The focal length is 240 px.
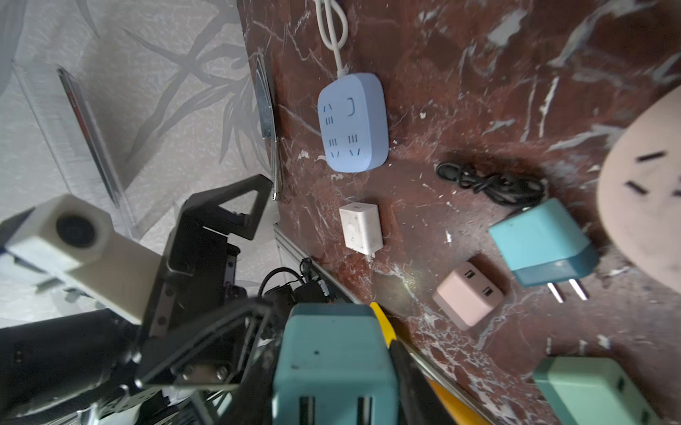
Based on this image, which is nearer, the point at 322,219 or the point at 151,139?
the point at 322,219

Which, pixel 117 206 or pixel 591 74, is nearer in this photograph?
pixel 591 74

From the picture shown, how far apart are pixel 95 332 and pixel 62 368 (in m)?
0.024

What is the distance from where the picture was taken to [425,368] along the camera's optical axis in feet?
1.059

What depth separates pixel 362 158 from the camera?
26.9 centimetres

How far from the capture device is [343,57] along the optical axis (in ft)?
0.954

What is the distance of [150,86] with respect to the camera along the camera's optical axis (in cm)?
53.7

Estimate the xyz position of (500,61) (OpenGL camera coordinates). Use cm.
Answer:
(11.6, 9.8, -16.4)

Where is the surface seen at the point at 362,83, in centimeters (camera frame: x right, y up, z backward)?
(3.0, 12.3, -24.0)

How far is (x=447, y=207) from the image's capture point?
0.760 ft

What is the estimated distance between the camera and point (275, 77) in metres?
0.465

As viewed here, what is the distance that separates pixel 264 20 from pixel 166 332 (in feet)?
1.594

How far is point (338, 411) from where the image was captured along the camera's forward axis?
0.074 m

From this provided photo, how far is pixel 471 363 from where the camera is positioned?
0.260 m

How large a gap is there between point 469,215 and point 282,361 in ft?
0.657

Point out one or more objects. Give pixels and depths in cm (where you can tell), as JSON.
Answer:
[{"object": "blue power strip", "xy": [352, 123], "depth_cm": 26.5}, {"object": "bundled black cable", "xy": [490, 185]}]

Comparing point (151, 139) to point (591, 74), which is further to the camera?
point (151, 139)

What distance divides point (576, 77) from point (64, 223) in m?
0.306
